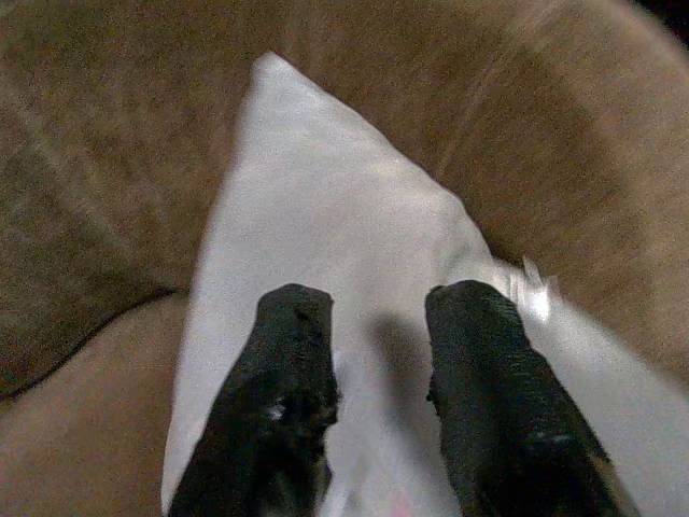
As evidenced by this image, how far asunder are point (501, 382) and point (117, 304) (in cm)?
60.3

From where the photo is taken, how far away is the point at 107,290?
549 millimetres

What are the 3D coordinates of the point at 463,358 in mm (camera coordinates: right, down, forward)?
(20, 17, 73)

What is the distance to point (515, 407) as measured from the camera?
6.1 centimetres

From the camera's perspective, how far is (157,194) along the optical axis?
0.45 m

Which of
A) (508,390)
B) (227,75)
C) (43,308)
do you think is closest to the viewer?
(508,390)

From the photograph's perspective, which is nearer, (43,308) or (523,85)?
(523,85)

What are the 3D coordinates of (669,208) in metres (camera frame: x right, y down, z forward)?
(0.186, -0.027, 0.250)

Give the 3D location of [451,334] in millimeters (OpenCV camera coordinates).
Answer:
(20, 15, 80)

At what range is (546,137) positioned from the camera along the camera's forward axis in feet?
0.91

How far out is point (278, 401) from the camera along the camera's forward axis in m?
0.06

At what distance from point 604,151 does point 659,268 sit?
75 mm

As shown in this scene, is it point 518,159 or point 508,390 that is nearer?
point 508,390

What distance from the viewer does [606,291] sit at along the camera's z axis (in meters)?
0.25

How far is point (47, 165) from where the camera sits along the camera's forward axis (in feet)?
1.47

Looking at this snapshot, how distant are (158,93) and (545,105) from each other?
12.81 inches

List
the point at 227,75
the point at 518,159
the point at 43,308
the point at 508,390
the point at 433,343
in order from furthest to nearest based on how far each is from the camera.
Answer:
the point at 43,308, the point at 227,75, the point at 518,159, the point at 433,343, the point at 508,390

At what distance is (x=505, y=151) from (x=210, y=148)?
0.863 feet

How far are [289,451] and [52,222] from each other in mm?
521

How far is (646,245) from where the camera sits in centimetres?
24.7

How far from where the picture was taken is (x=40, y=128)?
0.43 m

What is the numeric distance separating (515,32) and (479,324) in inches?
11.11
